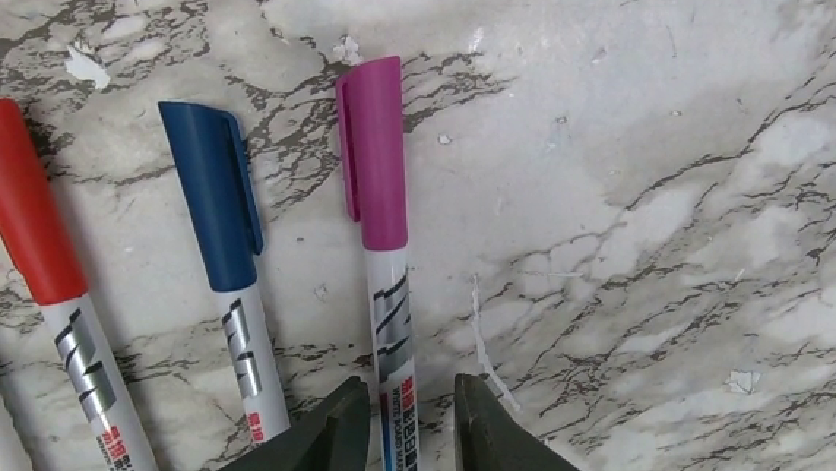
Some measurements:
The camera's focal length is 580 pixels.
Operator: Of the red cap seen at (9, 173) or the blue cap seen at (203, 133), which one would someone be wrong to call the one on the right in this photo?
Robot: The red cap.
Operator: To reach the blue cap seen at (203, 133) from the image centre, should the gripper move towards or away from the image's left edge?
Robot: Towards.
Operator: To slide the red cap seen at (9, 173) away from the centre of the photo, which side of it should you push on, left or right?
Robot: Right.
